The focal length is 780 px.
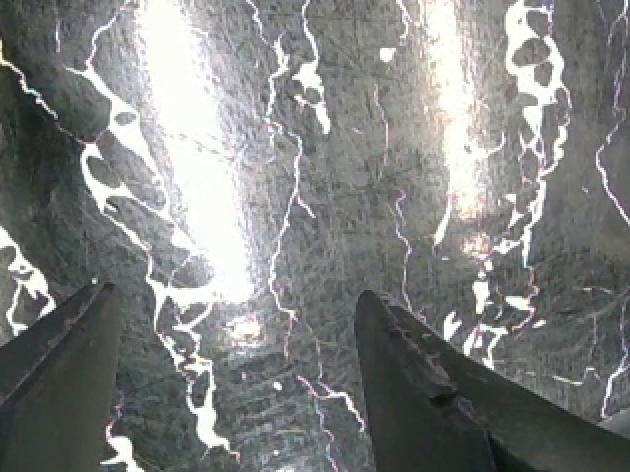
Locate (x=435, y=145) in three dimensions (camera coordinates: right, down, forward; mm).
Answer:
(45, -35, 303)

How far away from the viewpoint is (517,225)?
32.9cm

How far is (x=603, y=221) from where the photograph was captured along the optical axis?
0.346 meters

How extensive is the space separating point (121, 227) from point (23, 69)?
6.2cm

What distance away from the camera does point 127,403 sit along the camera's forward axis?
285 millimetres

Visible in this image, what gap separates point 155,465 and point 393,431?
200 millimetres

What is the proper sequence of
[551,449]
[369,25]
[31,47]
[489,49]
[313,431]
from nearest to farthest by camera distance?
[551,449] < [31,47] < [369,25] < [489,49] < [313,431]

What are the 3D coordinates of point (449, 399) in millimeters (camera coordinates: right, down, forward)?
(16, 19, 94)

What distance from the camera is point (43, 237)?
255 mm

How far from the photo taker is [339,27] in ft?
0.897

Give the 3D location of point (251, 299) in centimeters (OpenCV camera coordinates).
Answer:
(-2.4, 2.3, 29.2)

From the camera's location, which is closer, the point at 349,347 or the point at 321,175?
the point at 321,175

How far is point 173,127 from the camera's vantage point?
26.1cm

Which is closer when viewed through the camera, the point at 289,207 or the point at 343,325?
the point at 289,207

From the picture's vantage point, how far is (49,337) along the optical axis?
0.362 ft

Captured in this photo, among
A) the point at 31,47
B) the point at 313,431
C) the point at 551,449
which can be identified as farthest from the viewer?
the point at 313,431

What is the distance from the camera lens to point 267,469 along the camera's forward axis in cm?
31.8

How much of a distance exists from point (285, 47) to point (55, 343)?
0.597ft

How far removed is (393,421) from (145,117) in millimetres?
166

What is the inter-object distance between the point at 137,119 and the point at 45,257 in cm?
5.6

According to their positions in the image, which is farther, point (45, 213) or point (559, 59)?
point (559, 59)

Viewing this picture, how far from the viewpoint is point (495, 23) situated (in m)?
0.297
